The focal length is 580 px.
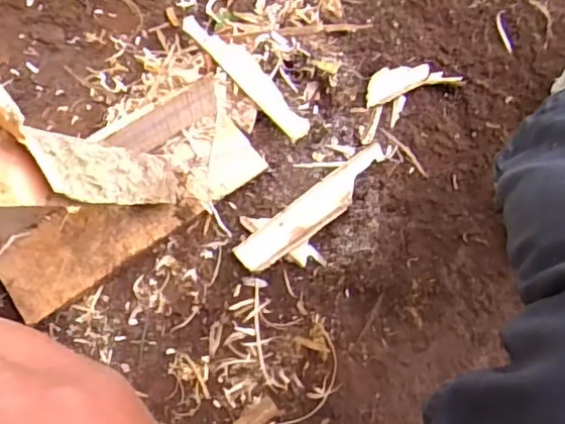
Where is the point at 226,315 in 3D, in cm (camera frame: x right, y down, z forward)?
(-5.6, 10.4, 59.0)

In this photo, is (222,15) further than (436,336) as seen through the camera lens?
Yes

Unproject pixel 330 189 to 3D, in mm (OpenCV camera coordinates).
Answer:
(52, -25, 636)

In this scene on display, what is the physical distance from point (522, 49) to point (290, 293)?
0.47 meters

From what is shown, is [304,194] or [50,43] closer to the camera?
[304,194]

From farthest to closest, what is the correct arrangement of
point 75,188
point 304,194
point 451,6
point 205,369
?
point 451,6
point 304,194
point 205,369
point 75,188

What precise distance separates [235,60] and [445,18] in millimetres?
319

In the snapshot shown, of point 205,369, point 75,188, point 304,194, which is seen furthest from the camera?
point 304,194

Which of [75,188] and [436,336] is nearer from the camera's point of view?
[75,188]

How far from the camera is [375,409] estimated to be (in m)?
0.57

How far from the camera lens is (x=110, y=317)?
59.2 cm

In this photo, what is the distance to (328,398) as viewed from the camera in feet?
1.86

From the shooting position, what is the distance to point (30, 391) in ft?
0.51

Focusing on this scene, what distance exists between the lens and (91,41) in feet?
2.47

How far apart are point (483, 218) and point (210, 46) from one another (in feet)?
1.23

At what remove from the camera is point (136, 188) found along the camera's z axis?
503 mm

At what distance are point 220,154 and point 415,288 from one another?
0.25m

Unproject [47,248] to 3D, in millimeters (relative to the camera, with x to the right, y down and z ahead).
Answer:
(-235, 37, 596)

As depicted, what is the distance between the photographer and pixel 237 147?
64.3 centimetres

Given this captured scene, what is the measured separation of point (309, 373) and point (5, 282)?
31.1 centimetres

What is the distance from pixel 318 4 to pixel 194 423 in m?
0.55

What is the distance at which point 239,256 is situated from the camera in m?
0.59

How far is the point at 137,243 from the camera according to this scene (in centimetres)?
60.3
